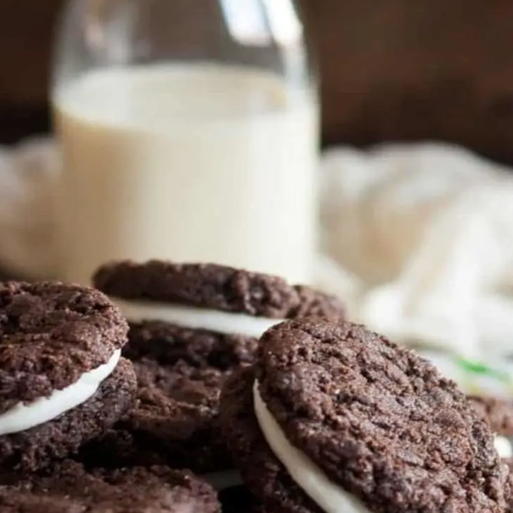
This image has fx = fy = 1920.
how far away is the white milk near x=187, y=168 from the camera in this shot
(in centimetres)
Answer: 56.6cm
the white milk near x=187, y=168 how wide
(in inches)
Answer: 3.0in
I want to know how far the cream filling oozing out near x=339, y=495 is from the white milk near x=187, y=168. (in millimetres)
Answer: 204mm
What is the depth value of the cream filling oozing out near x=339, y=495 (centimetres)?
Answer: 38.2cm
